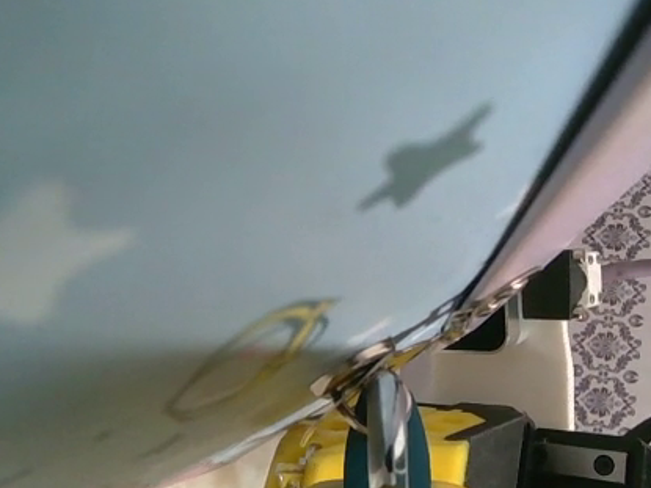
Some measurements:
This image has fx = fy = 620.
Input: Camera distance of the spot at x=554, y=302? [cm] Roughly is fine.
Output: About 19 cm.
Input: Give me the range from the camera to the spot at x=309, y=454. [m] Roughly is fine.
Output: About 0.13 m.
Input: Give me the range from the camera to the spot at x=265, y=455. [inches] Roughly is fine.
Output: About 14 in.
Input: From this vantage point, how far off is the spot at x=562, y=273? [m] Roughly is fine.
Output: About 0.19 m.
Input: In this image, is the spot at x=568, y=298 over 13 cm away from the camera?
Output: Yep.
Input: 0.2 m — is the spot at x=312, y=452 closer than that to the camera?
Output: Yep.
